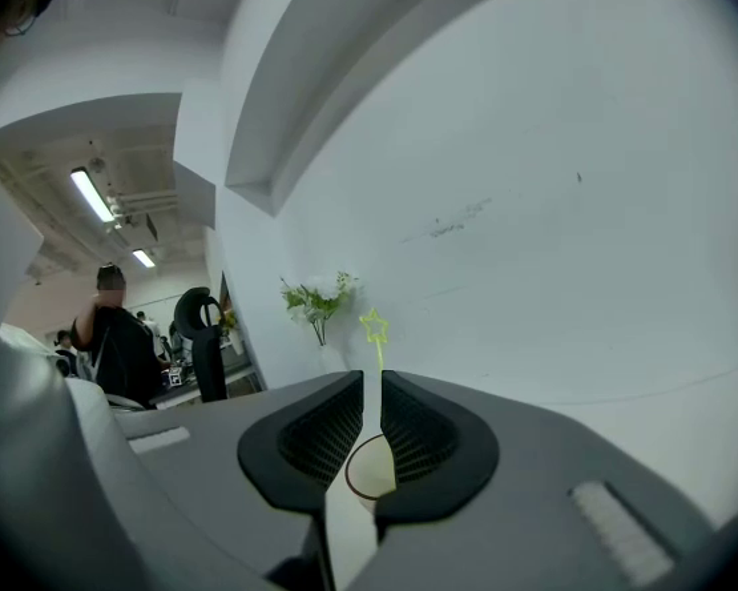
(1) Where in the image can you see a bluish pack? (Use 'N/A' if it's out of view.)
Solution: N/A
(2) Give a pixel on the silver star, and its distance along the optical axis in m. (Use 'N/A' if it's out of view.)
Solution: N/A
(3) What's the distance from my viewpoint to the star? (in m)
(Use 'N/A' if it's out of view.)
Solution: Roughly 0.41 m.
